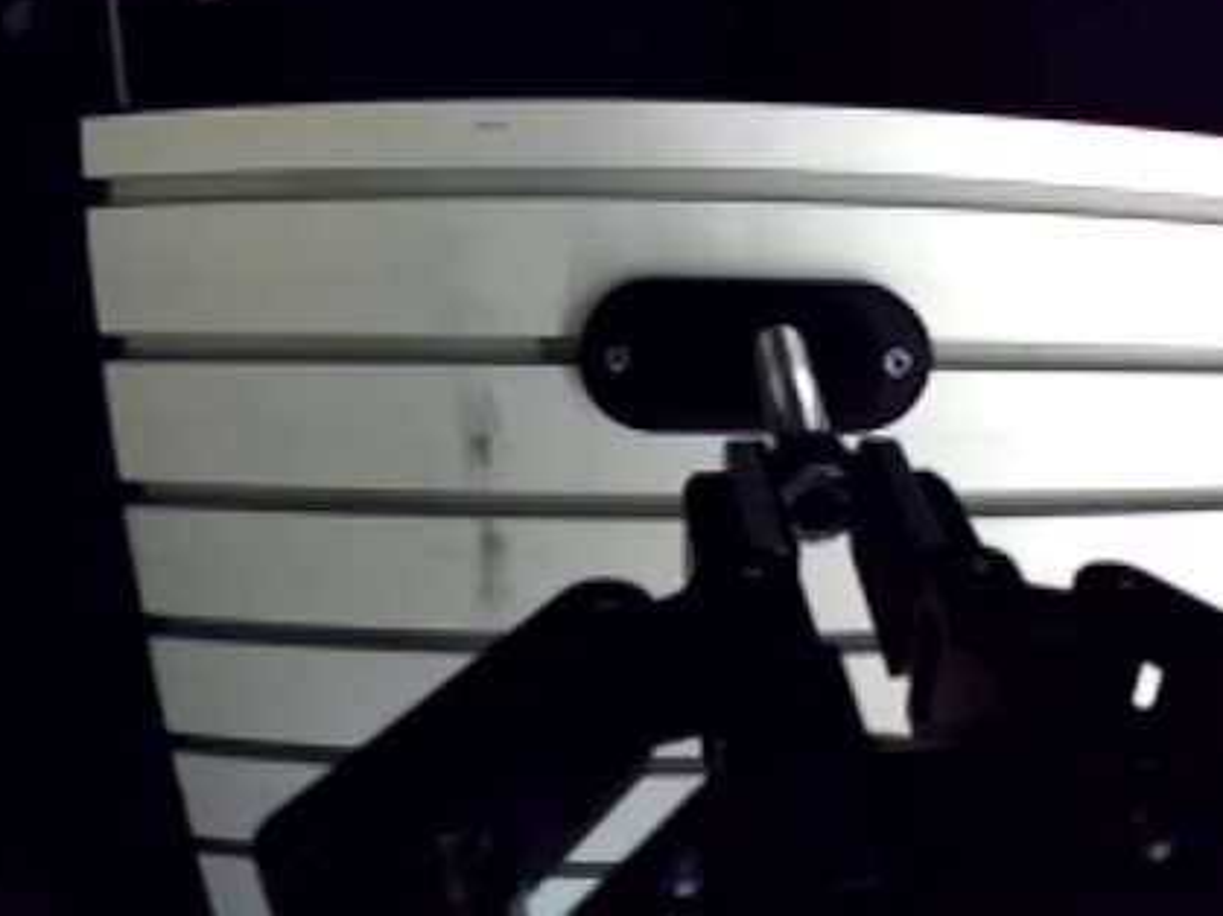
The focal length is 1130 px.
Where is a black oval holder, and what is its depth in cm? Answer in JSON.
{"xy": [666, 354], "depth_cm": 32.2}
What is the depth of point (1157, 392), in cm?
33.8
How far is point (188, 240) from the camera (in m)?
0.323
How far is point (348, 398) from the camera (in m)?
0.337
